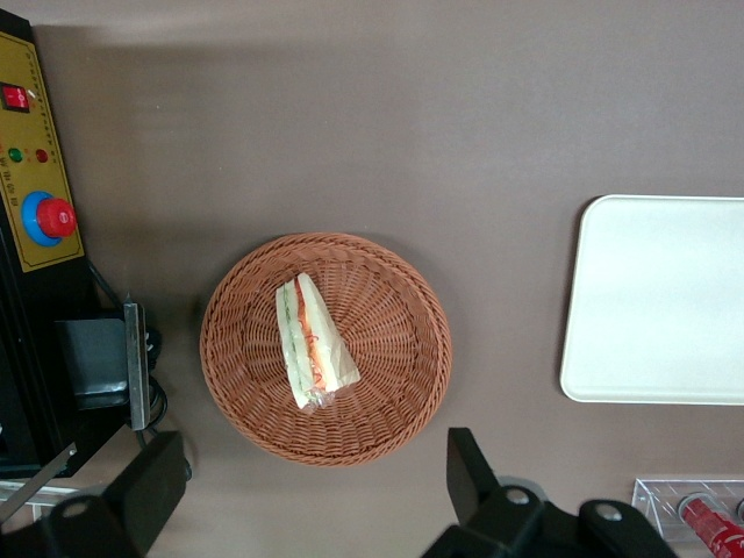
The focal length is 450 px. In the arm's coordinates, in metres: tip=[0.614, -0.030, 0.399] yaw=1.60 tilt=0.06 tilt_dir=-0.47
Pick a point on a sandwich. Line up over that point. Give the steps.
Sandwich: pixel (310, 341)
Going straight down, the gripper lands at: (370, 263)
Error right in the picture: about -0.063 m
Error up in the picture: about -0.072 m
Picture right, in the arm's axes = (cos(yaw), sin(yaw)) = (cos(1.60), sin(1.60)) = (-0.029, 1.000)
Picture up, in the arm's axes = (-sin(yaw), cos(yaw)) = (-1.000, -0.029)
Move = error right * picture right + error up * picture up = -0.063 * (-0.029, 1.000) + (-0.072) * (-1.000, -0.029) = (0.074, -0.061) m
New position = tip + move = (0.614, -0.030) + (0.074, -0.061) = (0.688, -0.091) m
Length of the move = sqrt(0.074^2 + (-0.061)^2) = 0.096 m
Lined up before moving (within 0.02 m)? 0.096 >= 0.02, so no
